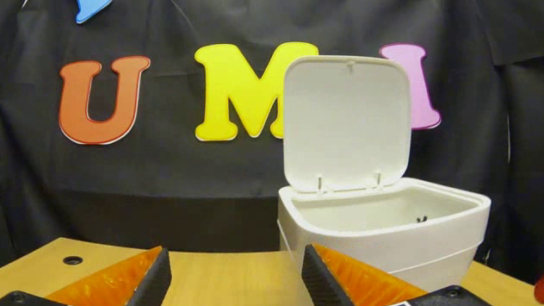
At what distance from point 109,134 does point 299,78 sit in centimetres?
57.6

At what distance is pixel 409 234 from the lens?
171 mm

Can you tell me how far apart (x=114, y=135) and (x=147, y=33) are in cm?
35.7

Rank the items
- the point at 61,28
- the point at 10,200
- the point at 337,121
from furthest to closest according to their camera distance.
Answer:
the point at 61,28 > the point at 10,200 > the point at 337,121

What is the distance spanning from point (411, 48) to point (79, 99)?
3.272ft

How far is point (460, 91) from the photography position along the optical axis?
68.6 cm

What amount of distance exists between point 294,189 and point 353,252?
0.17 m

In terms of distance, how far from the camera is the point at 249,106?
702 millimetres

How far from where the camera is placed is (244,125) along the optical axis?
700 millimetres

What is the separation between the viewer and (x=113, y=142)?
0.65 metres

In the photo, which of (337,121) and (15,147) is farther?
(15,147)

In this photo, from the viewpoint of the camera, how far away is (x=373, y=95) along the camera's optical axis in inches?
12.90

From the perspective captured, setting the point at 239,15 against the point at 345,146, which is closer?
the point at 345,146

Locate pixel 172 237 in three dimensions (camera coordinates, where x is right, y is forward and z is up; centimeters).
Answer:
(-25.6, 66.3, -25.7)

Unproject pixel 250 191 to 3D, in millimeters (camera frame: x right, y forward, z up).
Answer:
(-53, 695, -113)

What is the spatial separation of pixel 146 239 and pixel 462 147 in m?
0.95

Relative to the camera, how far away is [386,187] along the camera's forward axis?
345 millimetres

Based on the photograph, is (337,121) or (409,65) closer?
(337,121)

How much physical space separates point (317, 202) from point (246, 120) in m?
0.42

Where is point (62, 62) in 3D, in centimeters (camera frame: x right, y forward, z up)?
(-64.0, 62.3, 31.1)

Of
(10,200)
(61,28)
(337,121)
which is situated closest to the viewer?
(337,121)

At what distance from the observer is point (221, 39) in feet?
2.29

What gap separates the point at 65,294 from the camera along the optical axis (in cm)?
7.3
